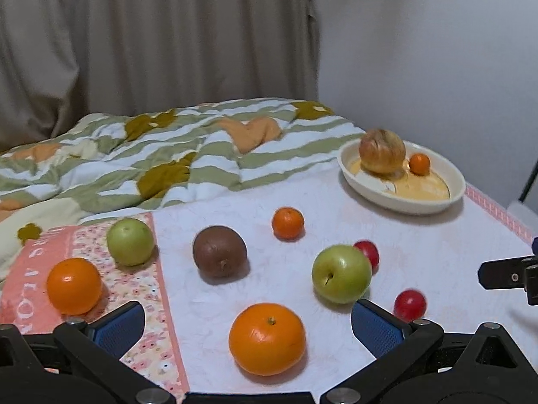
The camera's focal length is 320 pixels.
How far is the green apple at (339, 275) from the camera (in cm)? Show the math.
Real span ≈ 5.3 cm
Opposite edges: (326, 299), (355, 247)
Apparent span = sqrt((355 - 326)^2 + (299 - 247)^2) = 60 px
Distance = focal length * real span / apparent span = 320 * 5.3 / 60 = 28.3 cm
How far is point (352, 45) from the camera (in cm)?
112.9
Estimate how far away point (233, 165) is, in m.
0.861
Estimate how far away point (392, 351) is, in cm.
8.0
